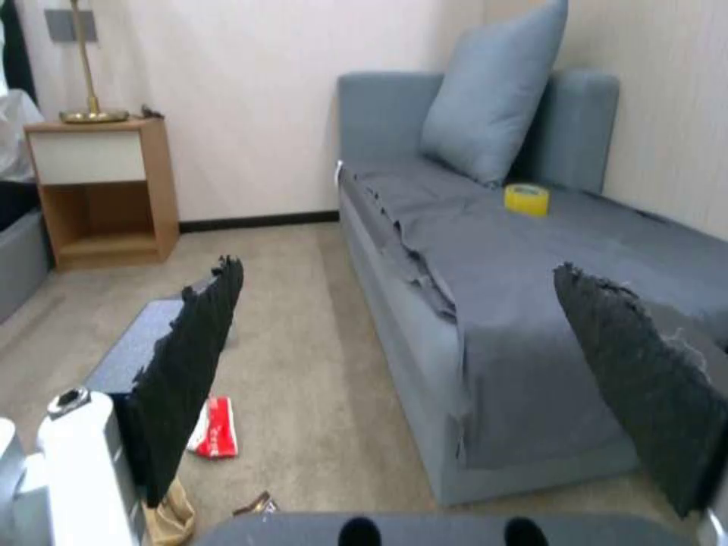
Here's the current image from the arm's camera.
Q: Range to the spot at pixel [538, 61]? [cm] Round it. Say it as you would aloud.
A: one hundred seventeen centimetres
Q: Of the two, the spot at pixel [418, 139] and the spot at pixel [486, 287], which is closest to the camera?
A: the spot at pixel [486, 287]
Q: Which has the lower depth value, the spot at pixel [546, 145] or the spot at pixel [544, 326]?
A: the spot at pixel [544, 326]
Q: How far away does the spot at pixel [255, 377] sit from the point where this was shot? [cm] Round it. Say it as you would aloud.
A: one hundred centimetres
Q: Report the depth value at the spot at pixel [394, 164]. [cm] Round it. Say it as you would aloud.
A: one hundred fifty-five centimetres
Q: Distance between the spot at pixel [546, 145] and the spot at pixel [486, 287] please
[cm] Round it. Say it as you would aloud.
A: eighty-three centimetres
